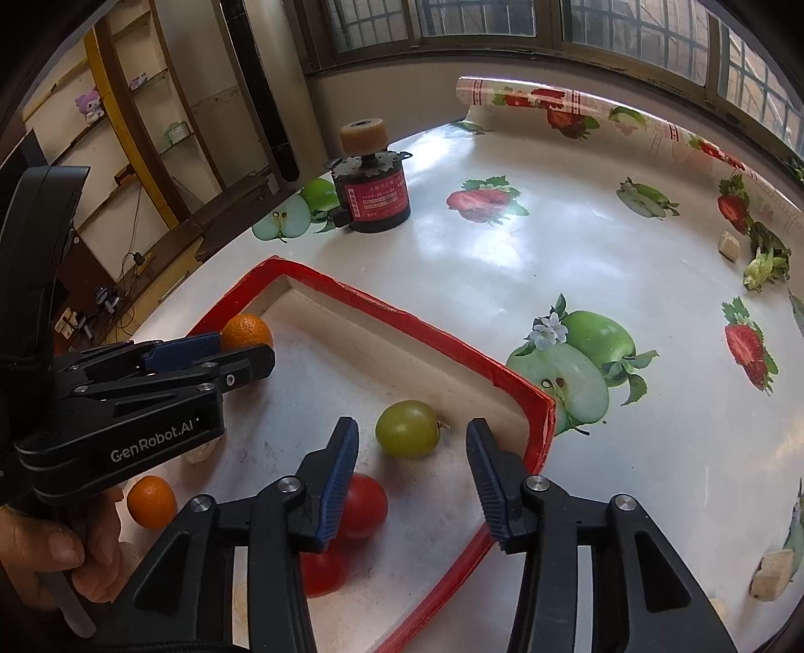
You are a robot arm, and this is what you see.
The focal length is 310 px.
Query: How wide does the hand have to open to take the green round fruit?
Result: 2.9 centimetres
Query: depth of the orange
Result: 15.5 centimetres
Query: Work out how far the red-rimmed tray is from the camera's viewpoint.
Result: 14.8 centimetres
